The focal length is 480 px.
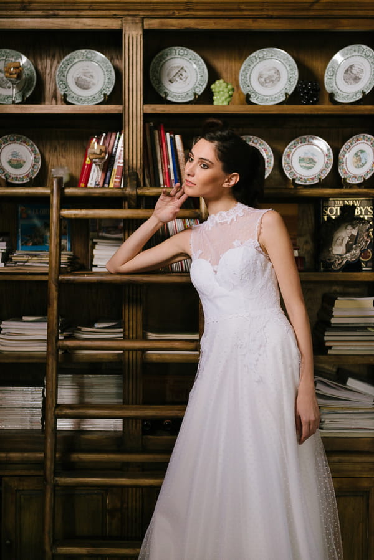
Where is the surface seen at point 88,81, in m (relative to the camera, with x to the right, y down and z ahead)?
(-0.44, -0.89, 2.16)

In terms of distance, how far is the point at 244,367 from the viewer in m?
1.54

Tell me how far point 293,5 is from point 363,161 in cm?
74

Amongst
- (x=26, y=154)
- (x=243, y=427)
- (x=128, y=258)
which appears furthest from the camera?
(x=26, y=154)

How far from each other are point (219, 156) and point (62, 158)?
1.01 m

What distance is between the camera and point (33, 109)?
2.05 m

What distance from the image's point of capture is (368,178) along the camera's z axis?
2.28 metres

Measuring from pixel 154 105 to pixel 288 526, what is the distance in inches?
65.8

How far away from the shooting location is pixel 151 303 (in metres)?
2.33

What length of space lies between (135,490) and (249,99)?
5.90 ft

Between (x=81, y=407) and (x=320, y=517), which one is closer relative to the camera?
(x=320, y=517)

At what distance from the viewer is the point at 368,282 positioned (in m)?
2.35

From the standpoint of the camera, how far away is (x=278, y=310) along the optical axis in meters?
1.59

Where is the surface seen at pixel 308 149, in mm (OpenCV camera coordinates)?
(565, -607, 2230)

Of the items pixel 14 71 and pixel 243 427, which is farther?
pixel 14 71

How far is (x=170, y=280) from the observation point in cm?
189

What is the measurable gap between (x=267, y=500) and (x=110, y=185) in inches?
54.9

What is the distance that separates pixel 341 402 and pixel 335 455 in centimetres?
23

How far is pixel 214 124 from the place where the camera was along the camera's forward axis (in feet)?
5.76

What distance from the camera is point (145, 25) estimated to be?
205cm

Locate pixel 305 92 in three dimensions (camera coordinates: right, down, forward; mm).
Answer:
(532, -840, 2156)

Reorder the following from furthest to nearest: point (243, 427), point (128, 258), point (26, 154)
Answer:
point (26, 154) → point (128, 258) → point (243, 427)

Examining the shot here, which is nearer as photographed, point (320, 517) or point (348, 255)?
point (320, 517)
